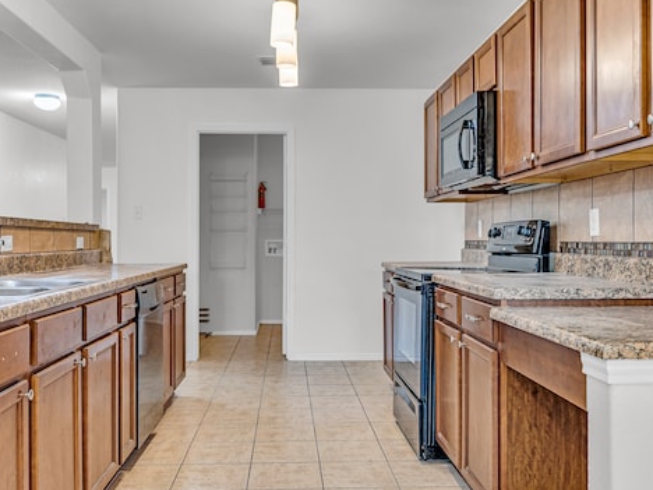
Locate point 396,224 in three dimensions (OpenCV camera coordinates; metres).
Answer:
(0.60, -0.18, 5.01)

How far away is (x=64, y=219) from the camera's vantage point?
12.4 ft

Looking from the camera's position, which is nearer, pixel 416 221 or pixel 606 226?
pixel 606 226

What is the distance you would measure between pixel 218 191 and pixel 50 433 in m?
4.78

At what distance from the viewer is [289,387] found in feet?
13.2

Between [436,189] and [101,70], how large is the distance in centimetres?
258

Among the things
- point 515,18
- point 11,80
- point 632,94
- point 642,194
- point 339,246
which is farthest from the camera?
point 339,246

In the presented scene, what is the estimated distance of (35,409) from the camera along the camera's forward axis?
59.7 inches

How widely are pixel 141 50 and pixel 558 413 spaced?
3419mm

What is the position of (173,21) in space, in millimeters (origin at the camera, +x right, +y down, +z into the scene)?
(-902, -1316, 3464)

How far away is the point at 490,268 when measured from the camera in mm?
3127

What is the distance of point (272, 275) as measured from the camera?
705 cm

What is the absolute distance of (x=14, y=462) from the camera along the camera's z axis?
1414 mm

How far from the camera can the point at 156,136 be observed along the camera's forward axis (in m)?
4.85

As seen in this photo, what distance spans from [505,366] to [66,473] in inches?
55.5

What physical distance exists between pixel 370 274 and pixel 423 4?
7.67 feet

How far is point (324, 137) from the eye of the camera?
4.95m

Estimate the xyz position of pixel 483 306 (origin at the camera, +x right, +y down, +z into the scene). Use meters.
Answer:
(0.54, 0.21, 2.02)

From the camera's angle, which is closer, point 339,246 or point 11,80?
point 11,80

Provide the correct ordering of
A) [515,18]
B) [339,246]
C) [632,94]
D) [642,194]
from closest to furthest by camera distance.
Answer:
[632,94]
[642,194]
[515,18]
[339,246]

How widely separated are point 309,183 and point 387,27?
1655 mm

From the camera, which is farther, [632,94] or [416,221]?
[416,221]

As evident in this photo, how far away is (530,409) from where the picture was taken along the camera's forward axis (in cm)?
190
